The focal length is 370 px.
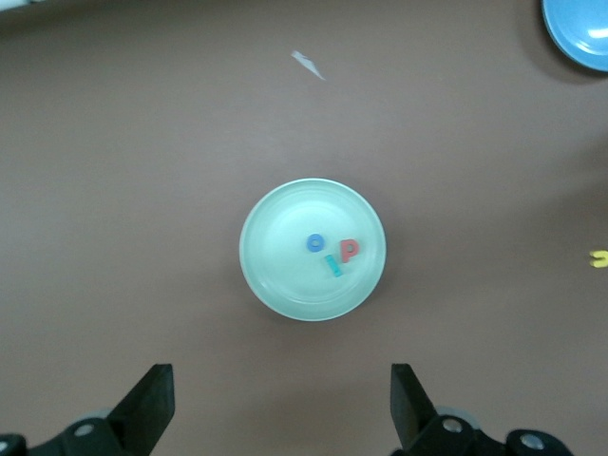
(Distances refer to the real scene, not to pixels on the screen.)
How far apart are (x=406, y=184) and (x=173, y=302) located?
0.374 meters

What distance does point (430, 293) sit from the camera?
53.7cm

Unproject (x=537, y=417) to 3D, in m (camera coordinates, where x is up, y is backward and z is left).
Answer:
(-0.285, -0.561, -0.354)

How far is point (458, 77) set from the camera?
50.2 centimetres

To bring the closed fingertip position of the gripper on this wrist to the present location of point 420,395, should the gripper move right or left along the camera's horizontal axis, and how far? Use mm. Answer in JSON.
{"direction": "right", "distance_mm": 48}

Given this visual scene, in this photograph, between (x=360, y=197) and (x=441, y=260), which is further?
(x=441, y=260)

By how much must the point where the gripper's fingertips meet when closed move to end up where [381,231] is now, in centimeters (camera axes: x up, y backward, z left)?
(6.4, -33.3, -11.1)

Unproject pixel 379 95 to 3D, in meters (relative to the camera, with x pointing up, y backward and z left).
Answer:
(0.188, -0.504, -0.100)

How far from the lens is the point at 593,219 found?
0.527 metres

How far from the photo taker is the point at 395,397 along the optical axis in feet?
0.468

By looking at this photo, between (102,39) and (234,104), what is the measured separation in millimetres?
195

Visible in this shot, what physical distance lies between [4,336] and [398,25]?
71.5 centimetres

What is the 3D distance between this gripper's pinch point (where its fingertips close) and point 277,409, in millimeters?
443

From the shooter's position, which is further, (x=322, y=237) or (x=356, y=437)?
(x=356, y=437)

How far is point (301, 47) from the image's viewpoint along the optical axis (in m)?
0.496

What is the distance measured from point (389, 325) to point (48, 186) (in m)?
0.525

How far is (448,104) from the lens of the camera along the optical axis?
50.6cm

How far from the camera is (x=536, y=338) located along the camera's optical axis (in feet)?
1.794

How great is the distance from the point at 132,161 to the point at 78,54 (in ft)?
0.517

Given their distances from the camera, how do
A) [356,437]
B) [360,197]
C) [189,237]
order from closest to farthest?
1. [360,197]
2. [189,237]
3. [356,437]

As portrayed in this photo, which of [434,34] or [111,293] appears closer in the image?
[434,34]

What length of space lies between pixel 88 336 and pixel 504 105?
2.237 ft

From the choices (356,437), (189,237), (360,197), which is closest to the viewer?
(360,197)

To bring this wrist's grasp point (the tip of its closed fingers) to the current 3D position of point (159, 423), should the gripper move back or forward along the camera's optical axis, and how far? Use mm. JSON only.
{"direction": "back", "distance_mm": 29}

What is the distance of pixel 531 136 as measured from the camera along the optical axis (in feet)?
1.682

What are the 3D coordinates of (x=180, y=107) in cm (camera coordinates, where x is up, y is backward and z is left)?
(17.1, -50.2, 17.4)

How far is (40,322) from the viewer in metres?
0.534
